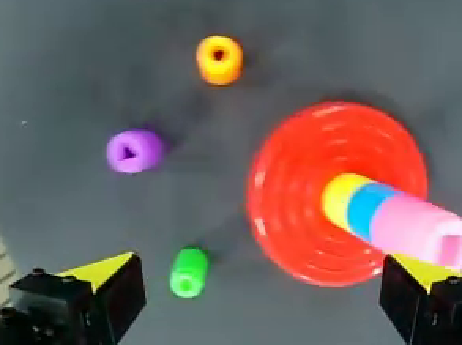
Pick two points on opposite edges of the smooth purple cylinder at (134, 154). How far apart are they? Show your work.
Physical span ≈ 3.1 cm
Opposite edges: (134, 129), (134, 172)
Span in pixels = 172 - 129 = 43 px
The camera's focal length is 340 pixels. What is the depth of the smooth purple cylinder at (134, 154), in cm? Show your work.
Distance from the camera = focal length * physical span / span in pixels = 340 * 3.1 / 43 = 24.5 cm
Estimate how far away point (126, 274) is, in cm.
9.4
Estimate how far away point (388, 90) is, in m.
0.30
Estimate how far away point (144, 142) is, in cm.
23.3
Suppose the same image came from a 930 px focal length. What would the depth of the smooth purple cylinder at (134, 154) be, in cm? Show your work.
Distance from the camera = focal length * physical span / span in pixels = 930 * 3.1 / 43 = 67.0 cm
